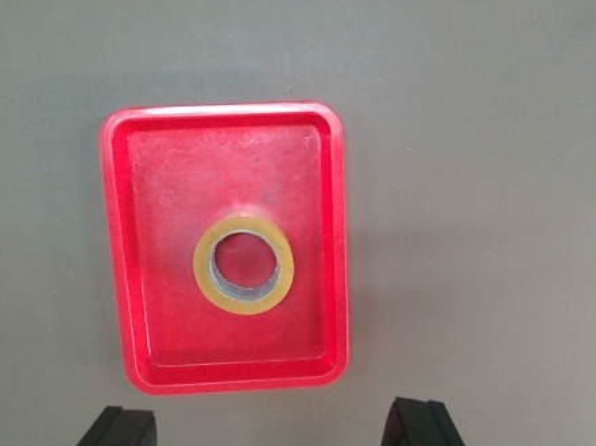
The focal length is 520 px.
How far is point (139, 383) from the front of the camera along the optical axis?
609mm

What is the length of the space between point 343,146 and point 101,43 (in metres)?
0.289

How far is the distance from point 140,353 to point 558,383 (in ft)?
1.746

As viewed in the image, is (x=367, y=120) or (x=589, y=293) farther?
(x=589, y=293)

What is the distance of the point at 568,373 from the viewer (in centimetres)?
66.0

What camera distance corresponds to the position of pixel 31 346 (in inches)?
24.84

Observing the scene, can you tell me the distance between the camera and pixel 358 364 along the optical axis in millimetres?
649

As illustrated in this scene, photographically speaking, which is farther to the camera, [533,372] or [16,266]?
[533,372]

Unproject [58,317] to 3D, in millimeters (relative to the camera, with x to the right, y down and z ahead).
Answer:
(-289, 114, 627)

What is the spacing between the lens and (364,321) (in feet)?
2.102

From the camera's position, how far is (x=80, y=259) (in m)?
0.617

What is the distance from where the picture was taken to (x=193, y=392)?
0.616 meters

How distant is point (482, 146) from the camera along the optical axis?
0.612 metres

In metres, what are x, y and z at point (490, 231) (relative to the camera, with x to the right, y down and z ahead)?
(0.233, 0.010, 0.627)

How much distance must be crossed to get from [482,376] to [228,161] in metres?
0.418

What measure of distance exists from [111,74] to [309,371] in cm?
41.0

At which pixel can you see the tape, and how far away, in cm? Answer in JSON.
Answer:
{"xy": [243, 306], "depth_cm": 59.0}

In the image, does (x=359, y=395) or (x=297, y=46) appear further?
(x=359, y=395)
